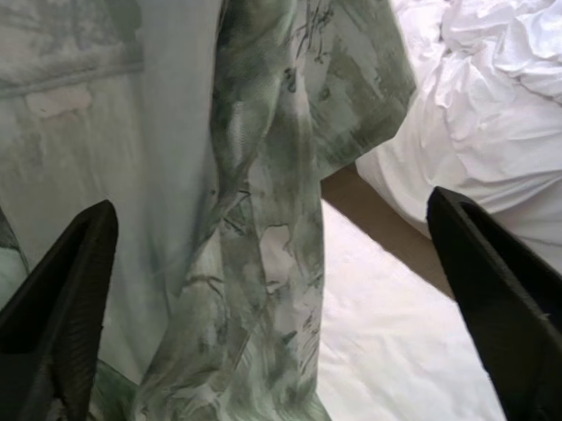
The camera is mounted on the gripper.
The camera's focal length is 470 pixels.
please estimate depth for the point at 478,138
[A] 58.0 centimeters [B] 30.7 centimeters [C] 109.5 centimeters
C
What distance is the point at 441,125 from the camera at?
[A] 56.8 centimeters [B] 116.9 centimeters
B
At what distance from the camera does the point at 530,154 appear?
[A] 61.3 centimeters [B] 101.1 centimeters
B
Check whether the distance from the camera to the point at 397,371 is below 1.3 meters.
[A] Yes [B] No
A
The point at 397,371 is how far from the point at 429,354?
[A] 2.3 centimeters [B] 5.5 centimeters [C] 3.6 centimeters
B
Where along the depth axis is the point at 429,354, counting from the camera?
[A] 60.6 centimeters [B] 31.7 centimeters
A
